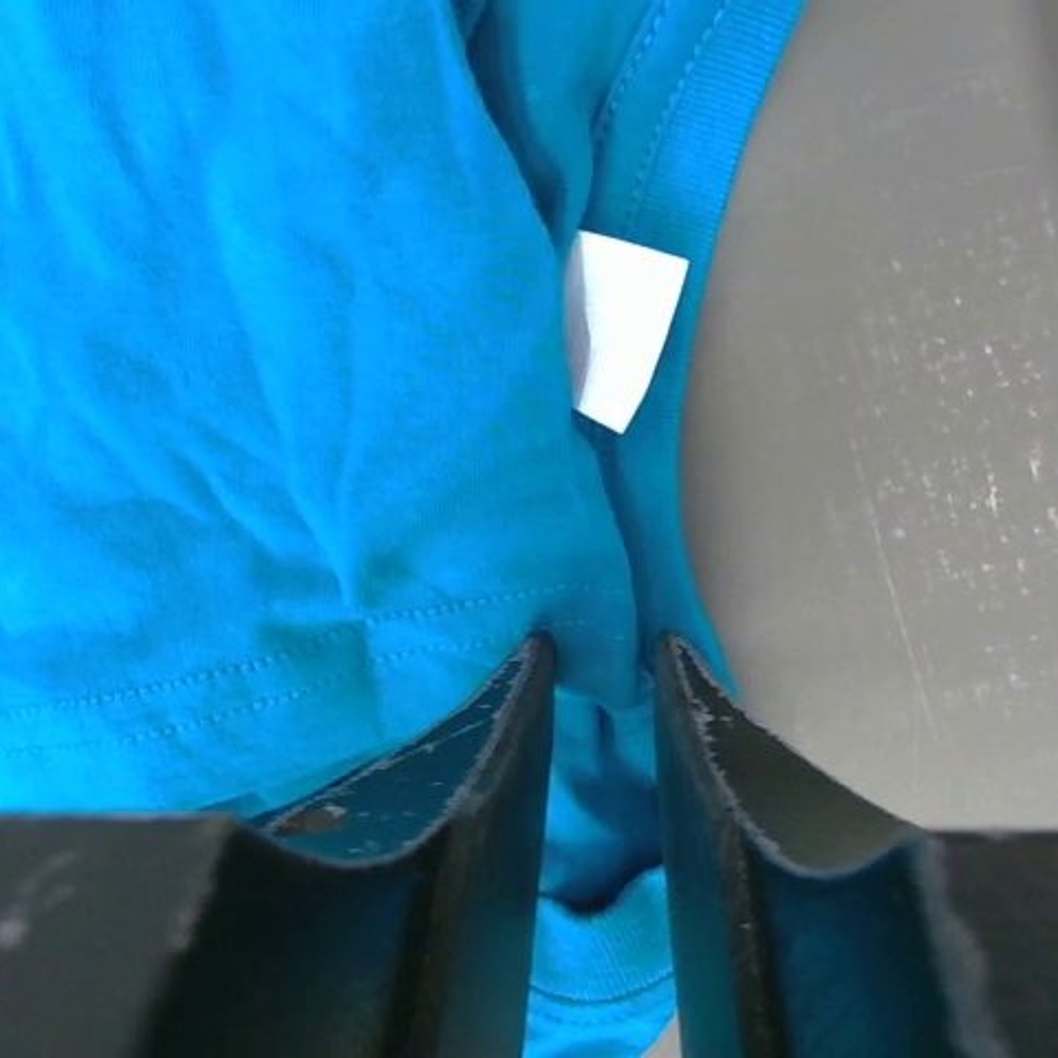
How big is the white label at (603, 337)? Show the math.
Actual span ~ 2.6 cm
Edges: (579, 411), (634, 246)
Span in the image = sqrt((634 - 579)**2 + (411 - 246)**2) = 174 px
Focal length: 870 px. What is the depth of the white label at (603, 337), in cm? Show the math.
Depth = focal length * actual span / span in the image = 870 * 2.6 / 174 = 13.0 cm
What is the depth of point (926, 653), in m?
0.145
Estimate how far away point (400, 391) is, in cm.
13.0
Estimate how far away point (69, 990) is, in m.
0.030
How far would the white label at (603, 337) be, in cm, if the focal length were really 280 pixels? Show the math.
Depth = focal length * actual span / span in the image = 280 * 2.6 / 174 = 4.2 cm
